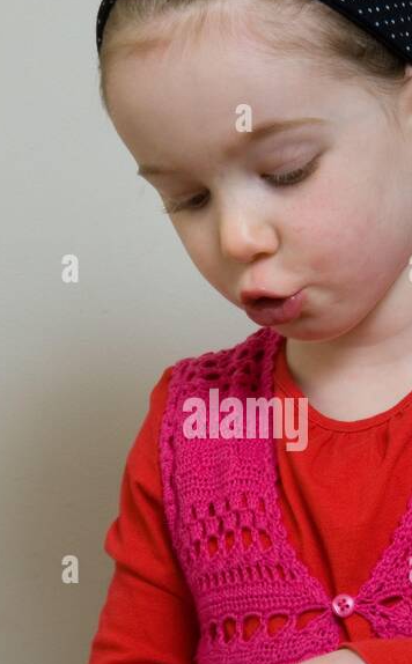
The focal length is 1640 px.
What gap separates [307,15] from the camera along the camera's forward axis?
3.39 feet

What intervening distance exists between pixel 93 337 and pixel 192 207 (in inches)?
24.9

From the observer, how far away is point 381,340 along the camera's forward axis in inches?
44.6

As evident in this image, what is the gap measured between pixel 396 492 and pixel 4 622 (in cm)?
68

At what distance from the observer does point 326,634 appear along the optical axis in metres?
1.03

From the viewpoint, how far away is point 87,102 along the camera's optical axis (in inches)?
64.3

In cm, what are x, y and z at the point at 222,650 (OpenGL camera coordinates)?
(1, -21, -109)

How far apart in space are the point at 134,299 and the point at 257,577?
587mm

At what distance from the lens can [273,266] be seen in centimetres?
100

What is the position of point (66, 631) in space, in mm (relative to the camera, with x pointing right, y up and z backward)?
(-142, -303, -1644)

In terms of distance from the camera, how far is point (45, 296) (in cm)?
164

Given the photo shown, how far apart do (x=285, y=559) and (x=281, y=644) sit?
58 millimetres

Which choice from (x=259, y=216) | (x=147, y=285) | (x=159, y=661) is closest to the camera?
(x=259, y=216)

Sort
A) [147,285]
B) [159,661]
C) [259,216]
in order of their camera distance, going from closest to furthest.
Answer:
[259,216] → [159,661] → [147,285]

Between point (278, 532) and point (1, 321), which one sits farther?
point (1, 321)

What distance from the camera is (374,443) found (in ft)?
3.65

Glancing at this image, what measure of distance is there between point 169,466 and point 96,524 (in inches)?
19.2

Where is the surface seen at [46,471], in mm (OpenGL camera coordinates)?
(-160, -140, -1646)

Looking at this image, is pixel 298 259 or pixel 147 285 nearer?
pixel 298 259

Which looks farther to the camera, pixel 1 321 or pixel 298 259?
pixel 1 321

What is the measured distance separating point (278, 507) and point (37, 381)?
59cm

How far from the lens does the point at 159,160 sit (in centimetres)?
99

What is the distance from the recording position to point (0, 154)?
5.38 ft
